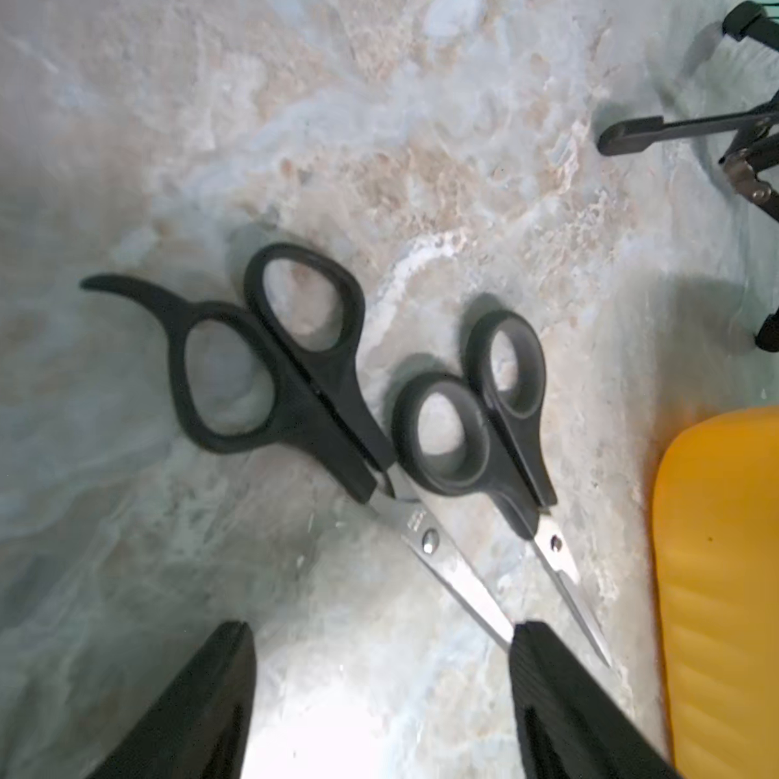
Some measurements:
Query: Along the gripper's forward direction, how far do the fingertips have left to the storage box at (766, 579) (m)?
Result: 0.046 m.
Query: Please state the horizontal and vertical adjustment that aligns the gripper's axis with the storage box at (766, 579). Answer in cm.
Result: Move 13.4 cm to the right and 3.3 cm down.
